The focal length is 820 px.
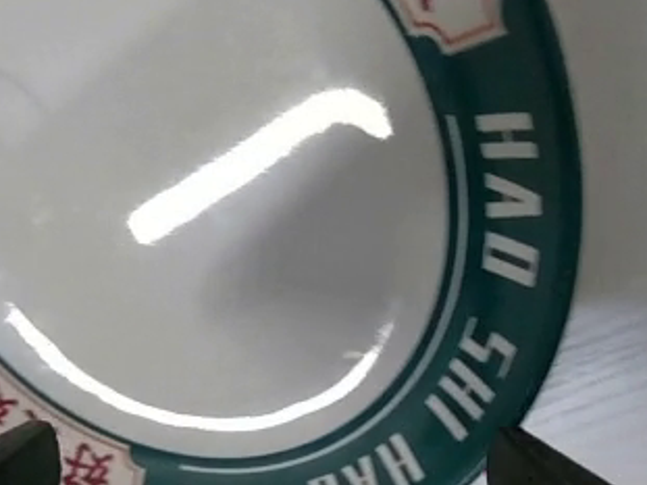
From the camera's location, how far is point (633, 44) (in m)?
0.14

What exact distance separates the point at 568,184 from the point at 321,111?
0.05 metres

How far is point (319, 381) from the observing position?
181 millimetres

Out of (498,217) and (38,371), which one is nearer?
(498,217)

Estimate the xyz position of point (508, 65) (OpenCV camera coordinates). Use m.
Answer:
(0.029, -0.027, 0.132)

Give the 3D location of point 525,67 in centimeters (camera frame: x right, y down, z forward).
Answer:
(3.1, -2.7, 13.0)

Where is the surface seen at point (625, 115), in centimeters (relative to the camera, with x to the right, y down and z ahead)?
(5.2, -2.2, 14.6)

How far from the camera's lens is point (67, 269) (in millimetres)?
193

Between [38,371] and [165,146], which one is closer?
[165,146]

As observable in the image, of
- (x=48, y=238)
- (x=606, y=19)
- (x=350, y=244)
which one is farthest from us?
(x=48, y=238)

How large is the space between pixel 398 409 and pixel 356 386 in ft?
0.04

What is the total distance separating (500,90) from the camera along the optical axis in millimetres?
135

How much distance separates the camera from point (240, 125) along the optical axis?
0.17m

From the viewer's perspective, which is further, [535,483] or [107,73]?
[107,73]

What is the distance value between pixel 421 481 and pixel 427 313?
0.115 feet

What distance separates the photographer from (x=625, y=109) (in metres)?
0.15

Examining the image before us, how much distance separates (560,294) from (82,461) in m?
0.13

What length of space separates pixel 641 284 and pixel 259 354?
82mm

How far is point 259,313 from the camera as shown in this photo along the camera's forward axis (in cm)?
18.1

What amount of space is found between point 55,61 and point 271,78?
48 millimetres

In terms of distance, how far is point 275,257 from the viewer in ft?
0.57

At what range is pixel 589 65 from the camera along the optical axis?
0.475ft

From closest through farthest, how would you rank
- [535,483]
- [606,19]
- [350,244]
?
[535,483]
[606,19]
[350,244]
